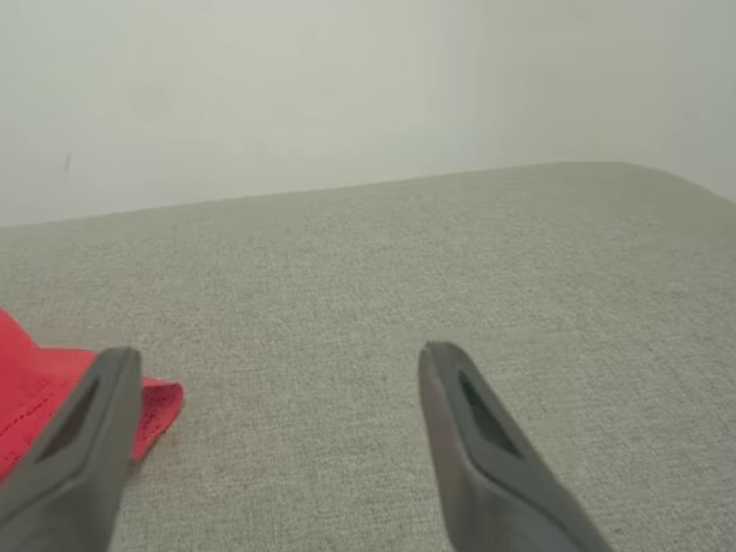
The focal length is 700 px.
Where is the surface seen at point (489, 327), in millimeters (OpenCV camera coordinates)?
(56, 25, 328)

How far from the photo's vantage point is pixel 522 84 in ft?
2.276

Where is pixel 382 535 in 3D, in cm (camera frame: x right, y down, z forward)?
(0.5, 8.7, 22.6)

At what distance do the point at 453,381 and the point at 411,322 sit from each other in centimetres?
23.3

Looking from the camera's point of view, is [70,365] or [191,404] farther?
[191,404]

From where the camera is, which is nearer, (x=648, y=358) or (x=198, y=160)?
(x=648, y=358)

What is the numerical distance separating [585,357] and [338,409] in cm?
11.2

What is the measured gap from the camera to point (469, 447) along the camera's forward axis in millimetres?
88

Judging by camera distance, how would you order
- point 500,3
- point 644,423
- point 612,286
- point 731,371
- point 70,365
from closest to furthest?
point 70,365
point 644,423
point 731,371
point 612,286
point 500,3

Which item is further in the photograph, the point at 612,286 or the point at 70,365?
the point at 612,286

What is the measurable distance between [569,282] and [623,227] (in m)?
0.091

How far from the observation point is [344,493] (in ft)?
0.786

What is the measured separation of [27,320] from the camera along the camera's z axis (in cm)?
33.8

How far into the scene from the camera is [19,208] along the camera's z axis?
0.655 metres

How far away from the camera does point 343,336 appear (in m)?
0.322

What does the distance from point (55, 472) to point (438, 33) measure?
2.104ft

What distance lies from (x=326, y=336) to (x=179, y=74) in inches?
16.11

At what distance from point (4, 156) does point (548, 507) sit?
67.9 cm

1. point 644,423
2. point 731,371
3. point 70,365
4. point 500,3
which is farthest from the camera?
point 500,3

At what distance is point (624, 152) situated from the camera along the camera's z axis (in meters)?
0.737

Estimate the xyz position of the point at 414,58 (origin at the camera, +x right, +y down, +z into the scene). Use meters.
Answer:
(0.041, -0.200, 0.668)

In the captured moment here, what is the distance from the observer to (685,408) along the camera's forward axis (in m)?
0.280

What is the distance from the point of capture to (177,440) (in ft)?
0.852
